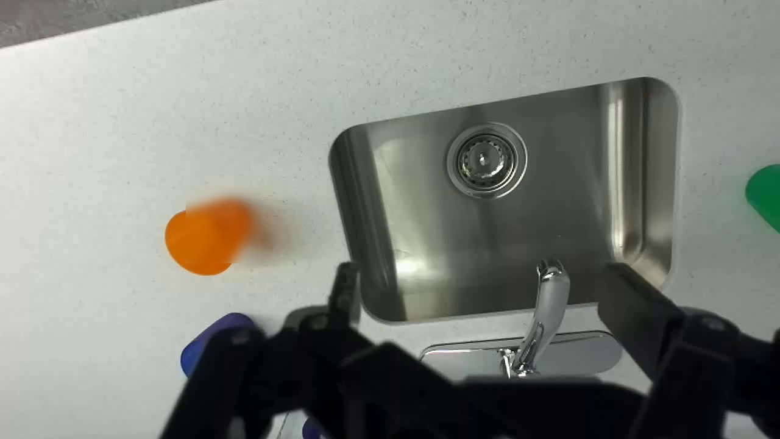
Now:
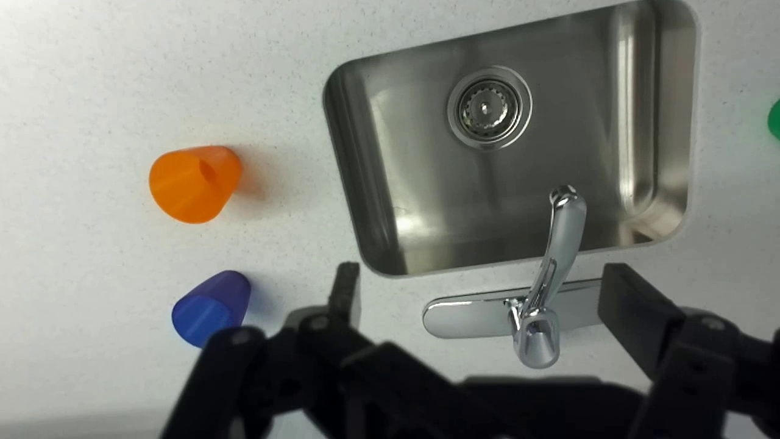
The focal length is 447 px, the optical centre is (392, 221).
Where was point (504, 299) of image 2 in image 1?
[498, 348]
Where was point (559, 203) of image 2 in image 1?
[545, 276]
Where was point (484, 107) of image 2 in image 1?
[482, 158]
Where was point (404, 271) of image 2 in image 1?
[403, 315]
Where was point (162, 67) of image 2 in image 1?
[180, 126]
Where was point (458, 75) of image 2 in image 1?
[457, 129]
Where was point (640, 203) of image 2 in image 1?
[629, 256]
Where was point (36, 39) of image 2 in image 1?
[64, 98]
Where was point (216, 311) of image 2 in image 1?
hidden
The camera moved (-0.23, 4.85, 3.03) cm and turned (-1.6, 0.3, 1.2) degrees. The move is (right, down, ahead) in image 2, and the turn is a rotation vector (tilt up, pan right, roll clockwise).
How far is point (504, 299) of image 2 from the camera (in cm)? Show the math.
Same point in image 1: (498, 348)
Lens distortion: small
Without the rotation = (498, 348) rotated by (1.6, -0.3, -1.2) degrees = (497, 332)
Parallax in y = 332 - 299 = 33 px
Pixels from centre = 332 - 221 = 111 px
Depth = (focal length * move down - pixels from centre * move ahead) / parallax = (447 * 4.85 - 111 * 3.03) / 33 = (2167.95 - 336.33) / 33 = 1831.62 / 33 = 55.5 cm
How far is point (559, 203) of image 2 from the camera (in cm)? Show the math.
Same point in image 1: (545, 276)
Lens distortion: small
Without the rotation = (545, 276) rotated by (1.6, -0.3, -1.2) degrees = (543, 260)
Parallax in y = 260 - 203 = 57 px
Pixels from centre = 260 - 221 = 39 px
Depth = (focal length * move down - pixels from centre * move ahead) / parallax = (447 * 4.85 - 39 * 3.03) / 57 = (2167.95 - 118.17) / 57 = 2049.78 / 57 = 36.0 cm
